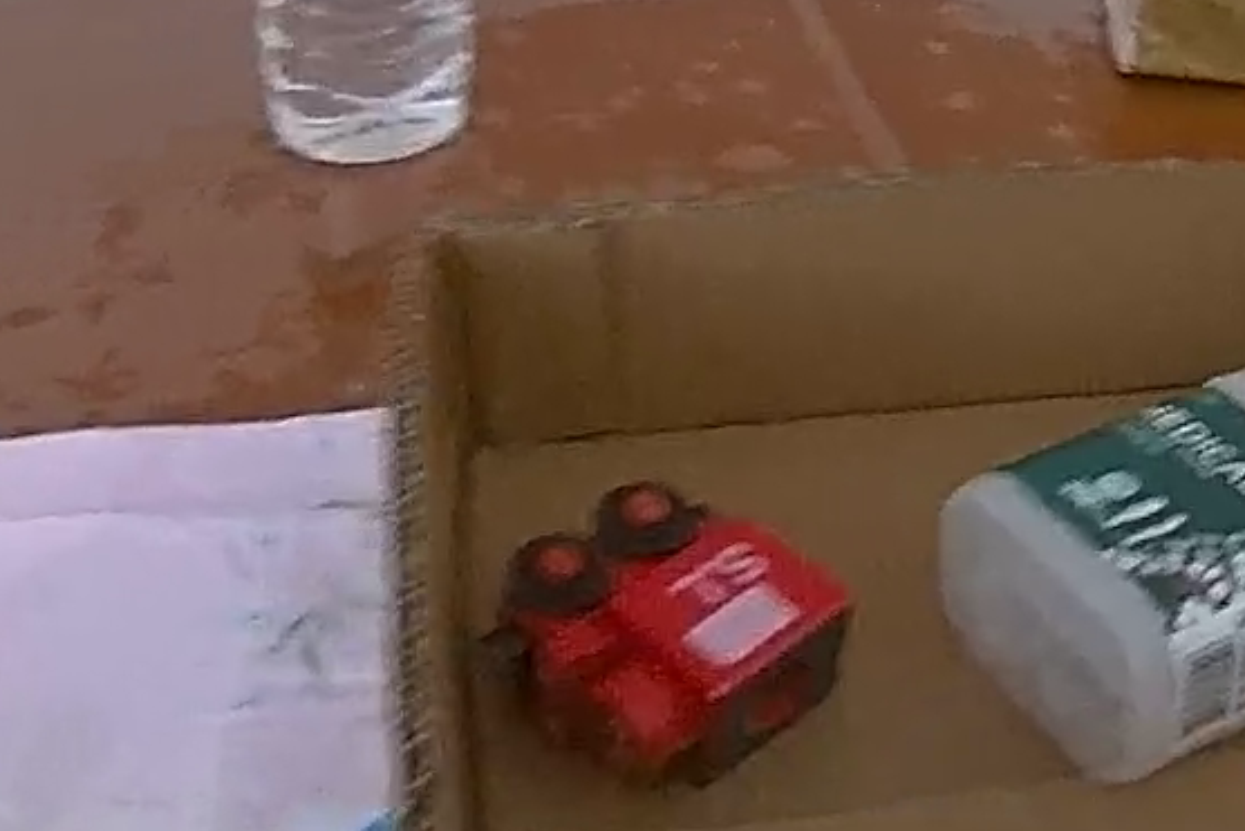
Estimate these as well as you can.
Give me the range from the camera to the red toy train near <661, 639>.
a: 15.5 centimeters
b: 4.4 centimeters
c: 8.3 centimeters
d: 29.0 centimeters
d
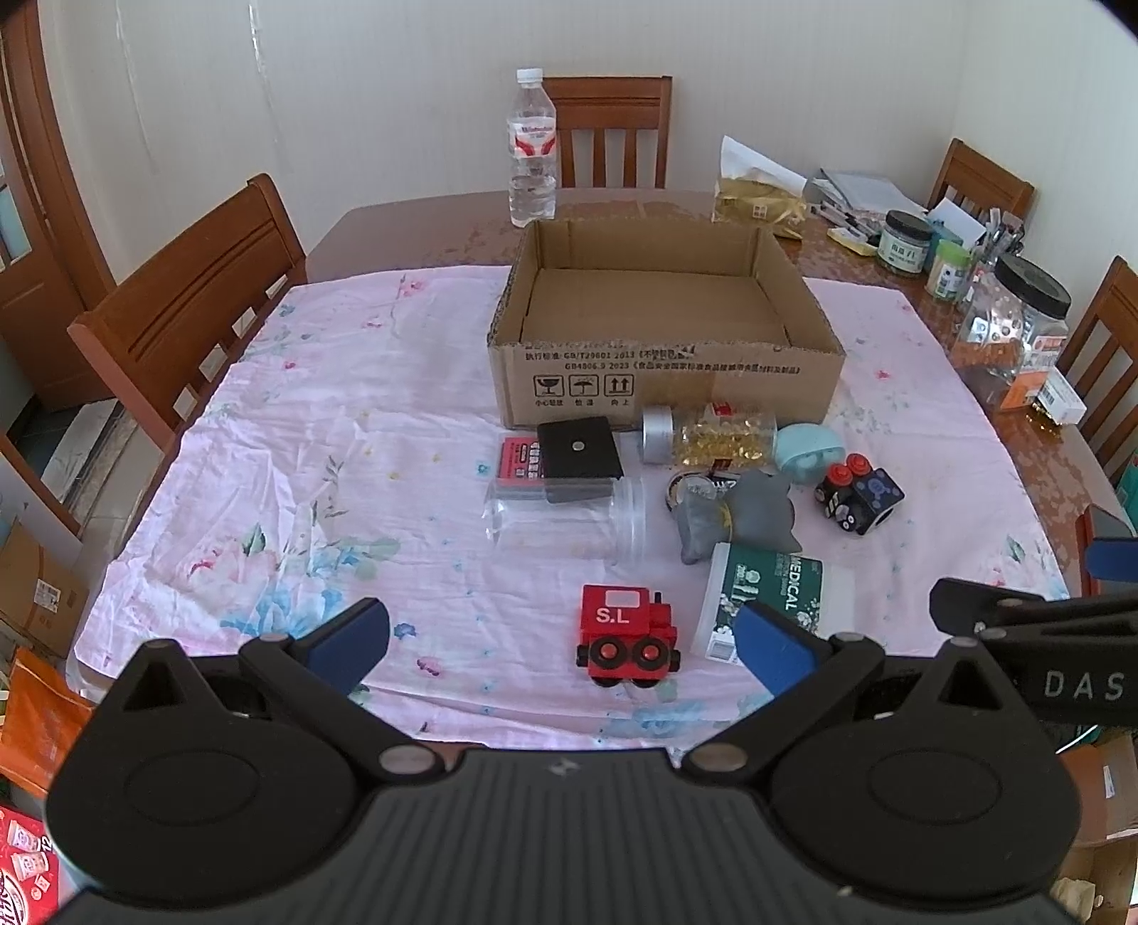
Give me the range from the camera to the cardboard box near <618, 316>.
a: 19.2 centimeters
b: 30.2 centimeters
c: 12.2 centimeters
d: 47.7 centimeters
d
